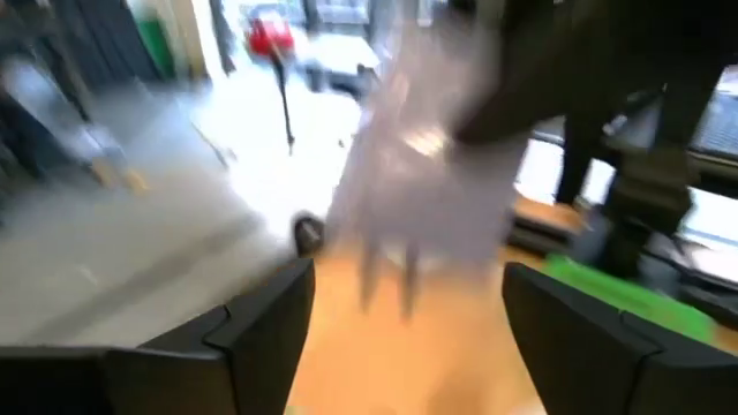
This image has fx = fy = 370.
Q1. hmm, the green tray at (x=626, y=295)... left of my hand or right?
(1) left
(2) right
A1. 2

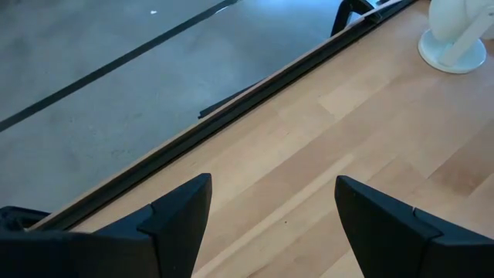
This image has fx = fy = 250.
Q2. hmm, the white lamp... left of my hand or right?
(1) left
(2) right
A2. 2

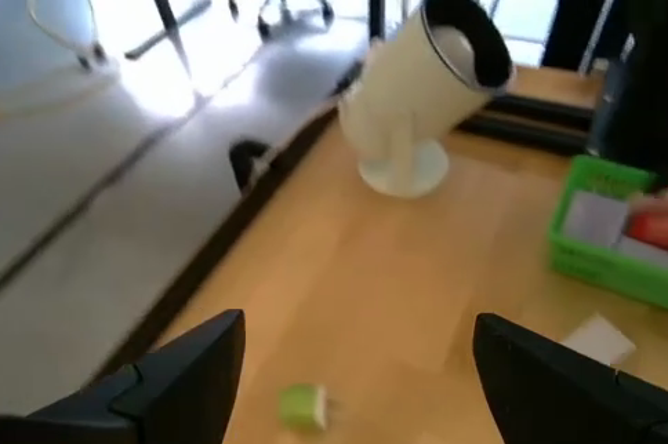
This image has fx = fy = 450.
Q3. hmm, the white round stand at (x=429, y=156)... left of my hand or right?
(1) right
(2) left
A3. 1

